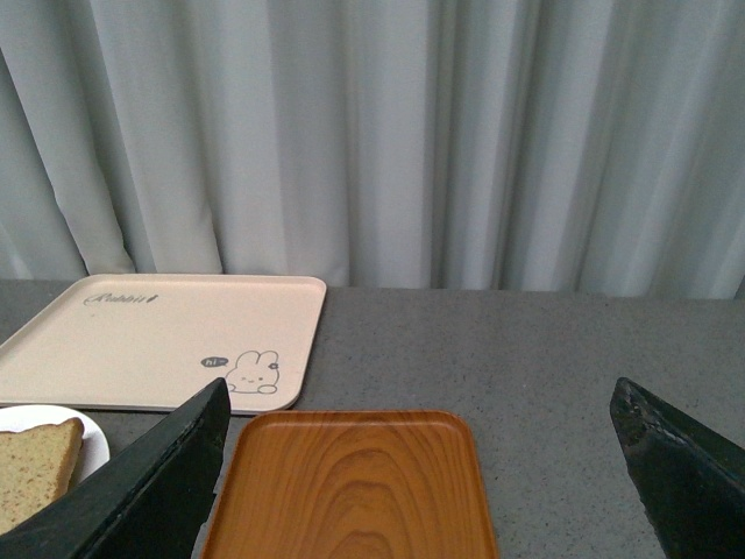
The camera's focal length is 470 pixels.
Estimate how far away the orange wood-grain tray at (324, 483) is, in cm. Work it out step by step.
Actual size ≈ 21.9 cm
Opposite edges: (224, 485), (482, 485)
Size in the image = 482 − 224 = 258 px
Depth = focal length × actual size / size in the image = 470 × 21.9 / 258 = 39.9 cm
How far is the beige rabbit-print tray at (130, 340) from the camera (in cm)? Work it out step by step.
Actual size ≈ 37.0 cm
Opposite edges: (8, 339), (311, 346)
Size in the image = √((311 − 8)² + (346 − 339)²) = 303 px
Depth = focal length × actual size / size in the image = 470 × 37.0 / 303 = 57.4 cm
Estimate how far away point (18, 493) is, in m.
0.335
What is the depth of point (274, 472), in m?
0.408
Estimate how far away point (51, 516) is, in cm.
6.2
